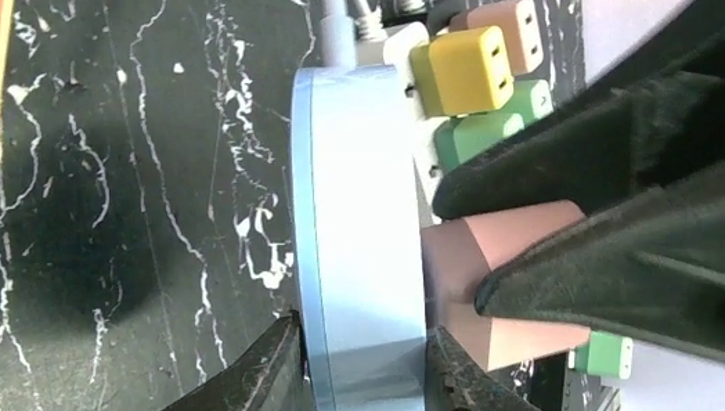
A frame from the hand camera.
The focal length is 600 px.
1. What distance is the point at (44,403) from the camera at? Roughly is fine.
201 millimetres
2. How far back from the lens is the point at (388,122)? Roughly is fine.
139 millimetres
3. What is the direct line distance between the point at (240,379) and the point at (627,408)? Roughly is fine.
831 millimetres
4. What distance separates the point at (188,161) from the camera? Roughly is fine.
255 millimetres
